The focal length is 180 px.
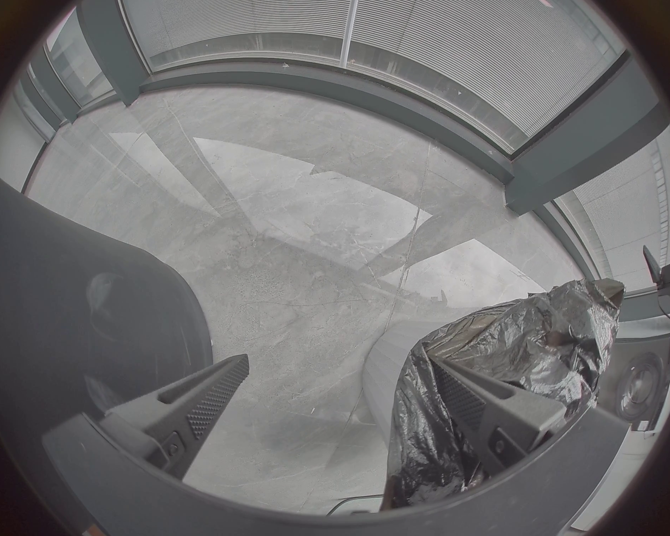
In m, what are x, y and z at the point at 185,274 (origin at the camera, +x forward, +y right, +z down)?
(0.257, -0.253, 0.010)

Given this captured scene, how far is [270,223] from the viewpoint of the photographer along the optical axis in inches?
11.44

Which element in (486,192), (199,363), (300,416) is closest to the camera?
(199,363)

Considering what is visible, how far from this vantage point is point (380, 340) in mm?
277

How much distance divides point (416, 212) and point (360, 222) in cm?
11.7

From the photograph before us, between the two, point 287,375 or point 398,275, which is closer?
point 287,375

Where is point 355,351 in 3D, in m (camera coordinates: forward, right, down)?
(0.270, 0.032, 0.129)

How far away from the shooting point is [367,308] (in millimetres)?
285

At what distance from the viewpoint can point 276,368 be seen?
0.25 metres

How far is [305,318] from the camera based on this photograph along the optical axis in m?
0.27

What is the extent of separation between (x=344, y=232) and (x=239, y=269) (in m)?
0.18

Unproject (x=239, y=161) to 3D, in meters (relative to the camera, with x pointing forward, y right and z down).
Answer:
(0.305, -0.188, -0.210)

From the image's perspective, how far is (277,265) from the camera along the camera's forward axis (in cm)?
28.0

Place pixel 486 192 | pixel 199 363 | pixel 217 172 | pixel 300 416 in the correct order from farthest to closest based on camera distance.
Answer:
pixel 486 192 > pixel 217 172 > pixel 300 416 > pixel 199 363

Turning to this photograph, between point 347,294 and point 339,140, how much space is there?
0.32m

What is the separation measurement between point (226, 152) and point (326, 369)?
0.45 metres

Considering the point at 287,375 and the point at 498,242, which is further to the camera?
the point at 498,242

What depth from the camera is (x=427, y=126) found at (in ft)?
1.18

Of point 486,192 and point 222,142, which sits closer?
point 222,142

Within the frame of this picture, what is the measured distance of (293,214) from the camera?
0.979ft

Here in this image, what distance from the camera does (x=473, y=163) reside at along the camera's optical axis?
1.277 feet

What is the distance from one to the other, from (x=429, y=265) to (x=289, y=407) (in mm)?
336

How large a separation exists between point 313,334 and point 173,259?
0.28 meters
